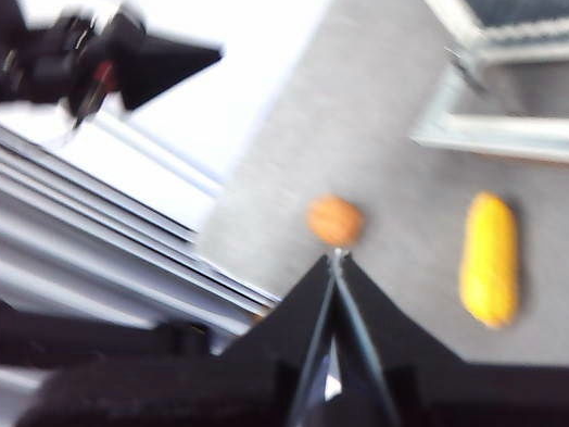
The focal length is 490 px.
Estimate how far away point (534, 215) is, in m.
0.508
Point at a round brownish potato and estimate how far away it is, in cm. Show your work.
Position in the image: (334, 220)
Endpoints: (310, 208), (359, 233)
Size in pixels = √((359 - 310)² + (233 - 208)²) = 55 px
True size ≈ 7.6 cm
Distance = focal length · true size / size in pixels = 490 · 7.6 / 55 = 67.7 cm
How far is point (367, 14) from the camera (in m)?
0.979
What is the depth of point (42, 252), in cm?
147.5
